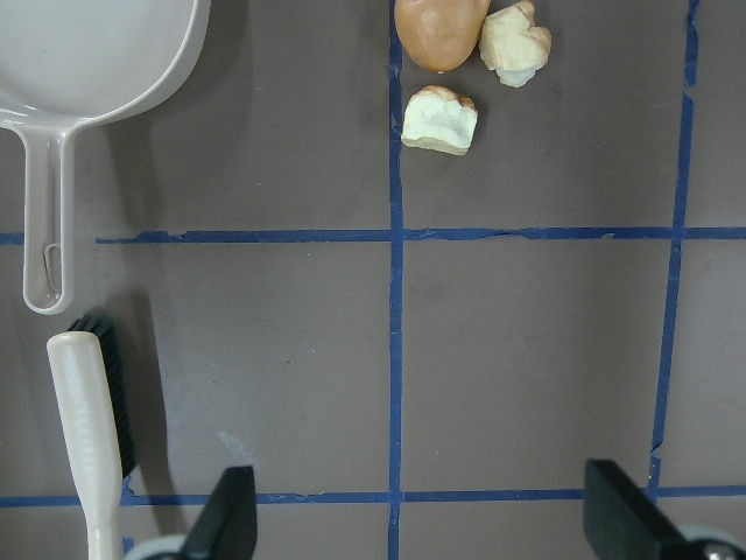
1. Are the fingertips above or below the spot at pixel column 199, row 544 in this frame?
above
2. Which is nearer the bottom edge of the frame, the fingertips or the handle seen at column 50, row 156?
the fingertips
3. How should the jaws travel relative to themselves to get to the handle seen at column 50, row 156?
left 23.9 cm, up 11.9 cm, forward 23.0 cm
